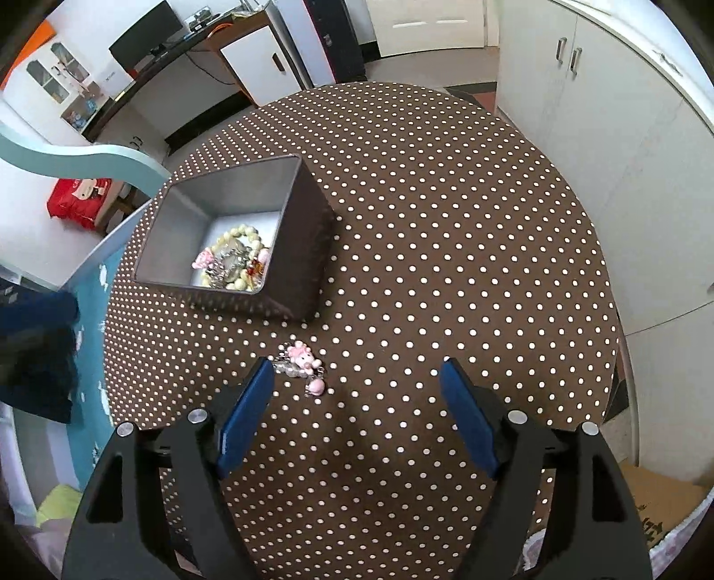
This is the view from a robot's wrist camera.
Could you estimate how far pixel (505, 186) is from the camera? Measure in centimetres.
Seen from the camera, pixel (505, 186) lies at a depth of 19.0 cm.
